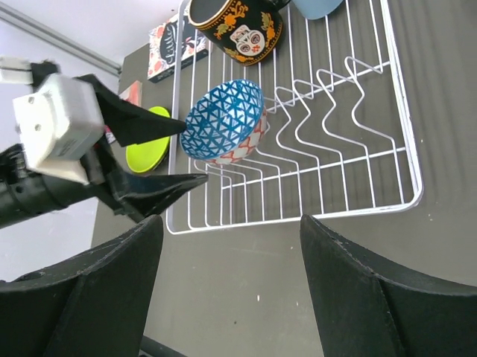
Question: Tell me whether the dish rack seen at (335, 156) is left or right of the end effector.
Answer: right

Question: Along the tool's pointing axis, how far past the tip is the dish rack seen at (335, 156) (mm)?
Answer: 190 mm

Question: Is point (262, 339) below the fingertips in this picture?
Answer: yes

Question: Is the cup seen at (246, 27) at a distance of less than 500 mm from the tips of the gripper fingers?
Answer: yes

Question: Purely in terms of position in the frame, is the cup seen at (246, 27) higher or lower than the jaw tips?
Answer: higher

